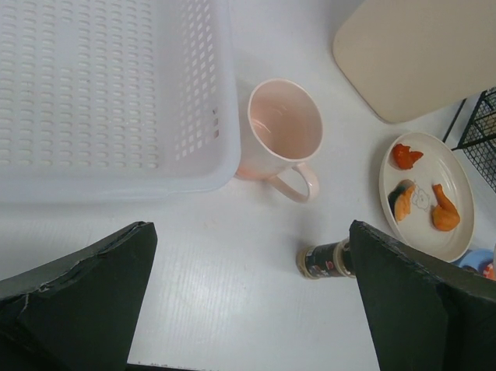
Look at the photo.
<question>Estimate the mug's position minus the fingertip point, component-wise along the camera axes x right, y down, z forward, in mm.</question>
<answer>(32, -90, 242)</answer>
<question>Estimate the smaller spice bottle's position minus the fingertip point, component-wise along the camera axes x right, y down, z forward, in mm.</question>
<answer>(74, 59, 204)</answer>
